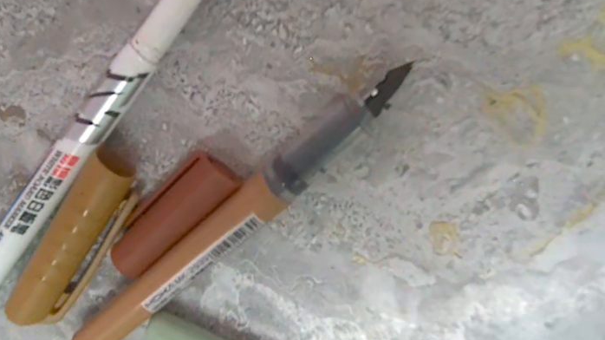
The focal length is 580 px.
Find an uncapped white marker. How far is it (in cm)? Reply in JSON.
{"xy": [82, 134], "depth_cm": 15.7}
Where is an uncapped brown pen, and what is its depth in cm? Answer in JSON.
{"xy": [178, 264], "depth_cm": 15.7}
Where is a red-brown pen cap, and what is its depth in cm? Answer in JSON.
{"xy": [173, 214], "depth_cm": 15.6}
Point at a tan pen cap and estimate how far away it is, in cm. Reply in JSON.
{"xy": [69, 245], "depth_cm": 16.4}
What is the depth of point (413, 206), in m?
0.152
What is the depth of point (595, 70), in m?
0.135
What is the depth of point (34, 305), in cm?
17.2
